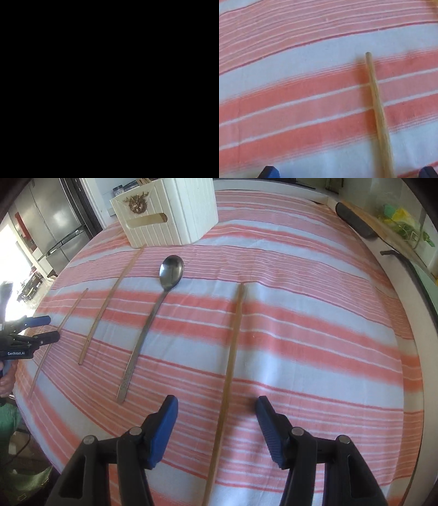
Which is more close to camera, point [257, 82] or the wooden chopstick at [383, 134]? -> the wooden chopstick at [383, 134]
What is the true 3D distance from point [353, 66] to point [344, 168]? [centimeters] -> 7.0 cm
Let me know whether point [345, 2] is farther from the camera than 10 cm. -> yes
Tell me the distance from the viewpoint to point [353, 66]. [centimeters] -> 14.5 cm
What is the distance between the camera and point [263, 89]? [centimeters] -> 14.3 cm
